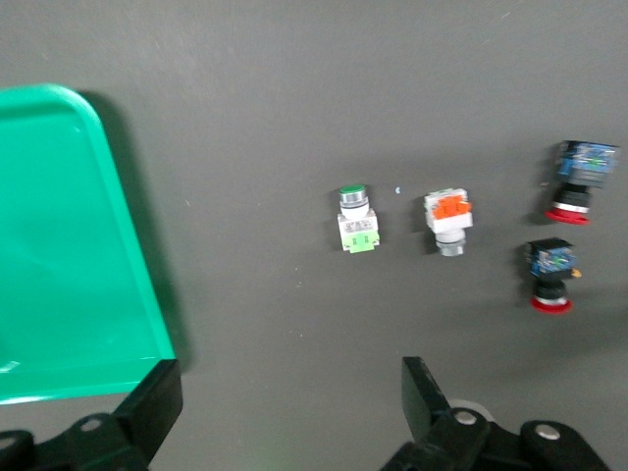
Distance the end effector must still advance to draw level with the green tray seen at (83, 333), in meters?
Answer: 0.271 meters
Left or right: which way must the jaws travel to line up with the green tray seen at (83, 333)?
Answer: left
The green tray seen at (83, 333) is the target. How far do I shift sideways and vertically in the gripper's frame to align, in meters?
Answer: 0.263 meters to the left; 0.071 meters down
